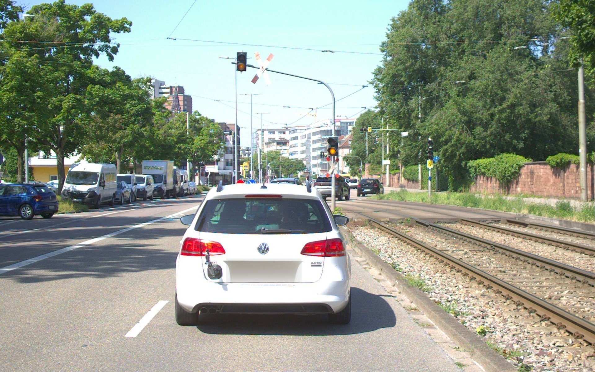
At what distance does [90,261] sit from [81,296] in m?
5.37

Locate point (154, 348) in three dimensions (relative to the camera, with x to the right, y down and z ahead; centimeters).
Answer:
(-124, 145, 934)

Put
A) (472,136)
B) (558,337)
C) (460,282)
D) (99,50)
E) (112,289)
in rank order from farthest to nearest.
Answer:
(472,136) > (99,50) > (460,282) > (112,289) > (558,337)

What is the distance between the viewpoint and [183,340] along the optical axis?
9.90 metres

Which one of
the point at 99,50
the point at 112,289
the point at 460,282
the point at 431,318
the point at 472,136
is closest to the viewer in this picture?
the point at 431,318

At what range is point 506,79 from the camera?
78.2 meters

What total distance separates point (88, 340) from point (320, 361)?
2.31 meters

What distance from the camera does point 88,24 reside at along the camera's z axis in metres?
63.4

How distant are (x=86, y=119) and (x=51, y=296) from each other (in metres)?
52.3

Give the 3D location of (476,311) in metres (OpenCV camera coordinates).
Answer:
(2.06, 1.46, 12.09)

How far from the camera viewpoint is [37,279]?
613 inches

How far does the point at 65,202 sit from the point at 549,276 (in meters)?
28.3

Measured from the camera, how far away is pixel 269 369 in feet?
27.3

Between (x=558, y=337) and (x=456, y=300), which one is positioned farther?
(x=456, y=300)

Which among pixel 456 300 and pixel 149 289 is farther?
pixel 149 289

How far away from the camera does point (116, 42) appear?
65700 mm

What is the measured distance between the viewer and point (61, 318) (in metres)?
11.3

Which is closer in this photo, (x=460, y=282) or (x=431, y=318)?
(x=431, y=318)

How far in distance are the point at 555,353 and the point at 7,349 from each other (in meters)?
4.78

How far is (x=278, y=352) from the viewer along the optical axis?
913 cm

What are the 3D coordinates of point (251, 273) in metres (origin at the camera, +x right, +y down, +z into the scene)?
(-0.40, 0.82, 9.60)

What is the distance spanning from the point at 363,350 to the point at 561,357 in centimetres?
171

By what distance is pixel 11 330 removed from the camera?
34.3 ft
